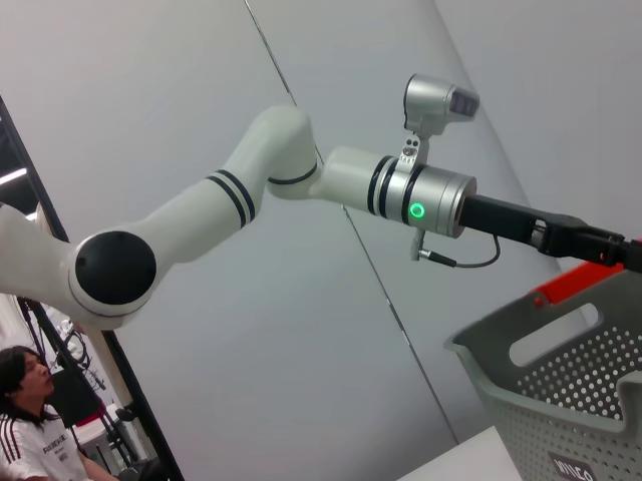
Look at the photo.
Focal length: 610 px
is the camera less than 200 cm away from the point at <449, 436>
Yep.
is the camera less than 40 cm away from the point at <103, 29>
Nope.
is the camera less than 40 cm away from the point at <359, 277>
Nope.
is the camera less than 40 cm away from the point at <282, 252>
Nope.
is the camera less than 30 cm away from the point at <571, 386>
Nope.
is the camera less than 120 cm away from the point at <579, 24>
Yep.
